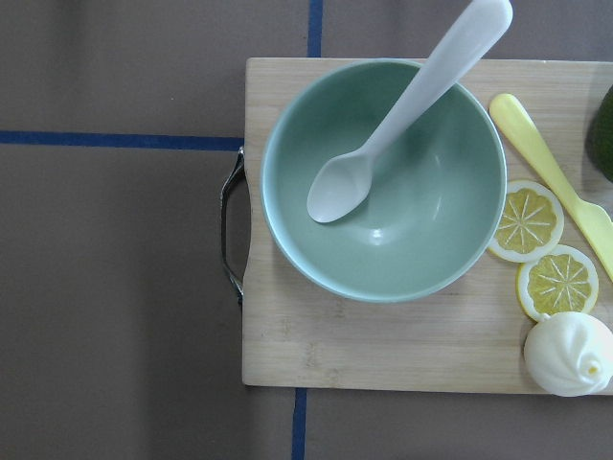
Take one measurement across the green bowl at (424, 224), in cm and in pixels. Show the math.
True size ≈ 13.5 cm
Opposite edges: (274, 127), (491, 236)
Size in the image = √((491 − 274)² + (236 − 127)²) = 243 px
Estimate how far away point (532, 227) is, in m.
0.316
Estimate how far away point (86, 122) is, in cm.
33.7
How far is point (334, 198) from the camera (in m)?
0.288
